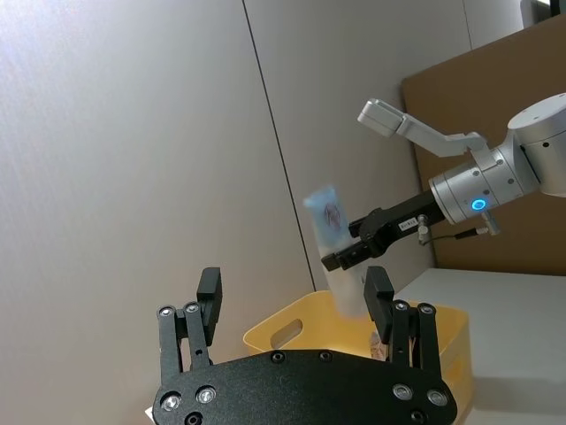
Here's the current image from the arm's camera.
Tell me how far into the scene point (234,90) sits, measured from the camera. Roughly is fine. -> 0.58 metres
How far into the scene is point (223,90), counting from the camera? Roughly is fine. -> 0.57 metres
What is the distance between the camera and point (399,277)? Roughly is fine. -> 0.86 metres
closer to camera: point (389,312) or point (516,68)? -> Point (389,312)
